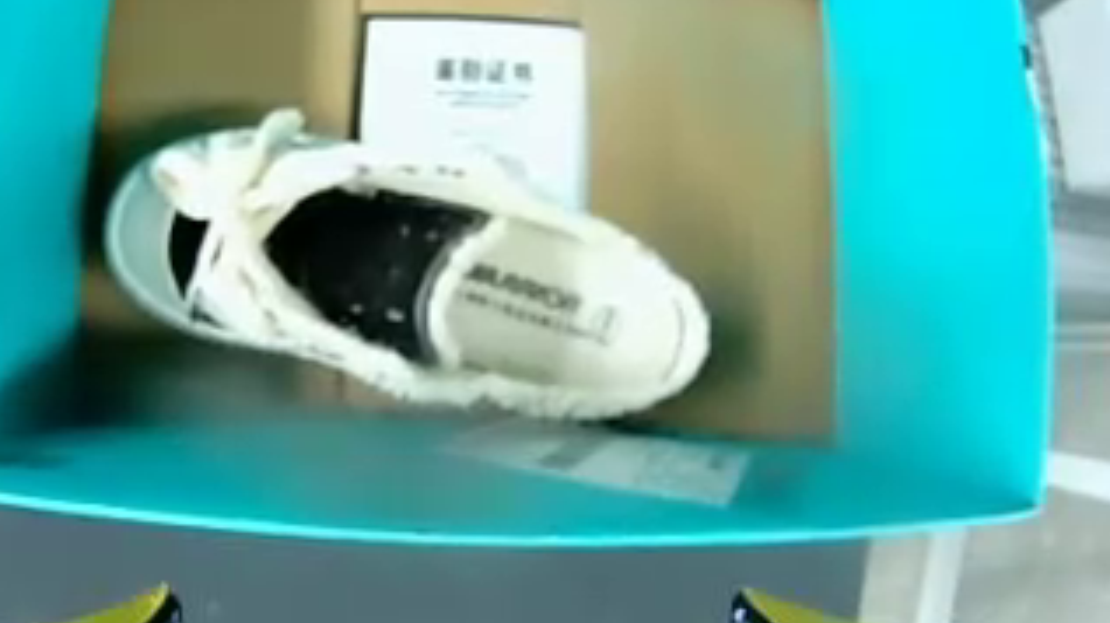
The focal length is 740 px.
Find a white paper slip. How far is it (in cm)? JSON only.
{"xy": [453, 85], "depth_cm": 34.4}
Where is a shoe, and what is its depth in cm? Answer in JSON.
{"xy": [439, 285], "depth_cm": 25.5}
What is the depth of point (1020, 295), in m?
0.208
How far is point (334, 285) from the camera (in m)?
0.277
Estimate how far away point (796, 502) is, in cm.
22.1
